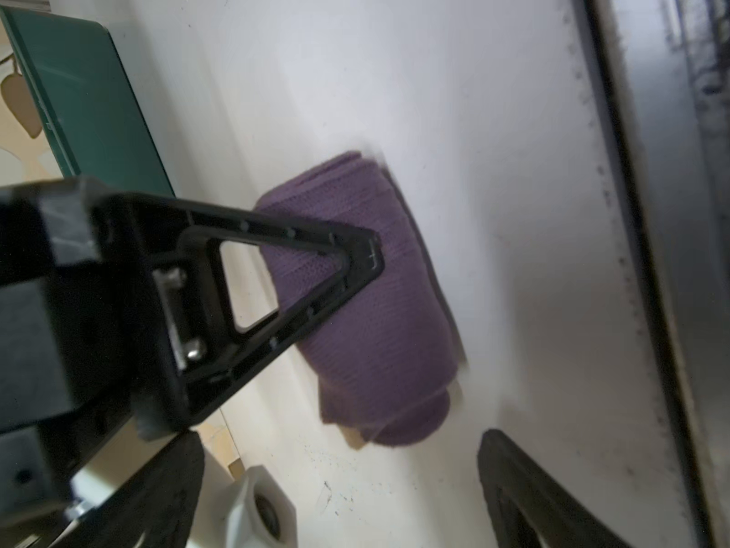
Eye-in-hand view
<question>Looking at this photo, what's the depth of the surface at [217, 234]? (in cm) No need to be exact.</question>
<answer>9 cm</answer>
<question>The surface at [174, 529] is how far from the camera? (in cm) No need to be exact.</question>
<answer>8 cm</answer>
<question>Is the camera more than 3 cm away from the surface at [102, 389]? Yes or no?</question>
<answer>yes</answer>
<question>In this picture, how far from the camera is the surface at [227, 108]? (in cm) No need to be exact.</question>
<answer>19 cm</answer>
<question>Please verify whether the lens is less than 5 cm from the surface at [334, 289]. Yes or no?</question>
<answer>no</answer>
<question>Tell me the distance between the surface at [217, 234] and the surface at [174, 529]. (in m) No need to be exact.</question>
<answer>0.08 m</answer>
